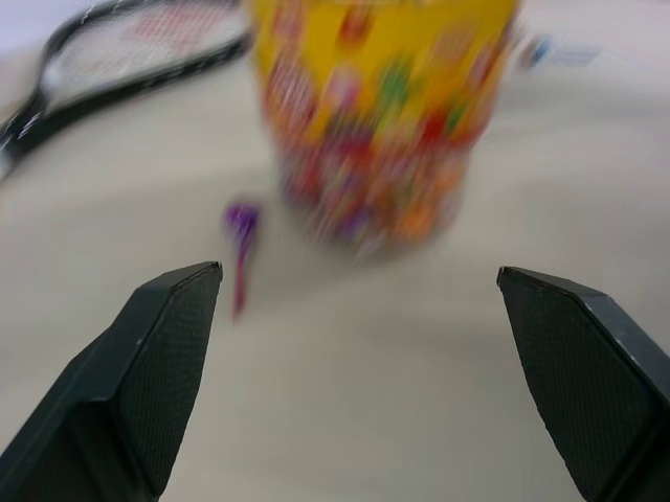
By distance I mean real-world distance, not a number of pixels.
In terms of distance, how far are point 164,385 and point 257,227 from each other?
0.21 meters

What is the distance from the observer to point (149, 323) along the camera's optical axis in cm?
6.6

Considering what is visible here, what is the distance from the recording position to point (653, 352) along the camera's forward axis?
0.205 ft

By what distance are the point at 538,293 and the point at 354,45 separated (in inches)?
5.46

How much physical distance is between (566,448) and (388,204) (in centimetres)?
17.8

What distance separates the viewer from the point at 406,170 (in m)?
0.22

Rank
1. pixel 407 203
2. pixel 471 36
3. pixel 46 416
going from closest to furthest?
1. pixel 46 416
2. pixel 471 36
3. pixel 407 203

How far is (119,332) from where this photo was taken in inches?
2.55

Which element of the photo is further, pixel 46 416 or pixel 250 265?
pixel 250 265

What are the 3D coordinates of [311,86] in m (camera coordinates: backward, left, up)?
(-0.198, 0.011, 0.080)

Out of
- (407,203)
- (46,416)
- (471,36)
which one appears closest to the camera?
(46,416)

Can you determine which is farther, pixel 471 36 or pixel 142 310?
pixel 471 36

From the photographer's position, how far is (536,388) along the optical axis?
84mm

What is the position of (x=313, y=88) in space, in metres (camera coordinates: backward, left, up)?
(-0.199, 0.010, 0.079)

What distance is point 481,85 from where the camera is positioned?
184mm

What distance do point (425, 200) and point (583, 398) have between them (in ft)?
0.58

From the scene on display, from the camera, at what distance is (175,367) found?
0.238 ft

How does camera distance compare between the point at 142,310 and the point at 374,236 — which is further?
the point at 374,236

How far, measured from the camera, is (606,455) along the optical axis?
0.06m

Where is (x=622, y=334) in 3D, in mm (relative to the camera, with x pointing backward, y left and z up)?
(-66, -47, -13)

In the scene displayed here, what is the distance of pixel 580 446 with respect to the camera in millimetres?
69

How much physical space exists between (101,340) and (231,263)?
19.3 cm

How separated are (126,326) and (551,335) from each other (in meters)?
0.08
